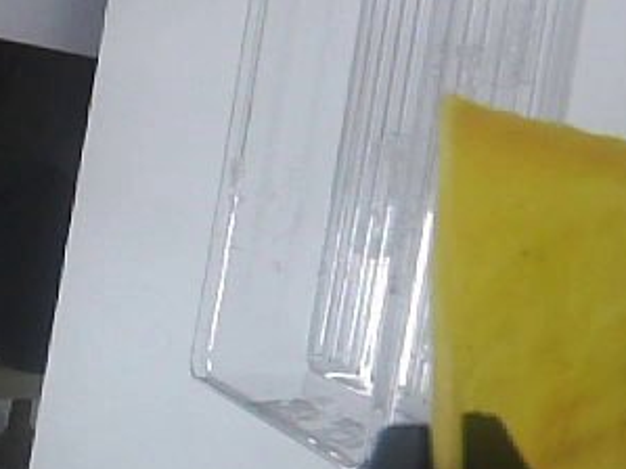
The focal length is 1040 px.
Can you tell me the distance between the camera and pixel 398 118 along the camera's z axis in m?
0.411

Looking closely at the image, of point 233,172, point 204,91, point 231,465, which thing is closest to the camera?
point 233,172

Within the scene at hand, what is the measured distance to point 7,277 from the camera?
1132mm

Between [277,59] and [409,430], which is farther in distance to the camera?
[277,59]

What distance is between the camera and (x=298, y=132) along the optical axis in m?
0.470

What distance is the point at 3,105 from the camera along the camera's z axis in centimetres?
108.2

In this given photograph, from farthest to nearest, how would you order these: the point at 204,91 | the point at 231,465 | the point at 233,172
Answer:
1. the point at 204,91
2. the point at 231,465
3. the point at 233,172

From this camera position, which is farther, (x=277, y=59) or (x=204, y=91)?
(x=204, y=91)

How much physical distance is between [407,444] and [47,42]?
2.181ft

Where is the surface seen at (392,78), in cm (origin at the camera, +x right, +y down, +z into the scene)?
(3.2, -6.2, 41.7)

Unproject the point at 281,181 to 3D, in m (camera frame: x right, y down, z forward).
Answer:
(-0.013, -0.023, 0.455)

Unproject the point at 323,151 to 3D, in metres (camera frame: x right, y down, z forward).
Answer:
(0.005, -0.036, 0.453)

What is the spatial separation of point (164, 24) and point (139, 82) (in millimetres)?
43

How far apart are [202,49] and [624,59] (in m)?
0.314

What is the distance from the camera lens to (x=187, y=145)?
582 mm

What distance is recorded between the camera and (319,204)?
0.450 metres

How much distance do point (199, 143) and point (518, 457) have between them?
18.71 inches

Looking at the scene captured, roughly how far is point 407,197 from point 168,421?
223 millimetres

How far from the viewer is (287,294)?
455 mm

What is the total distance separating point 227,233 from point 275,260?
3.0 centimetres

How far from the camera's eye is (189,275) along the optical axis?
559 mm

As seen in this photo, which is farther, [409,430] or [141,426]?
[141,426]

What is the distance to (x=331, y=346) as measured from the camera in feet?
1.407
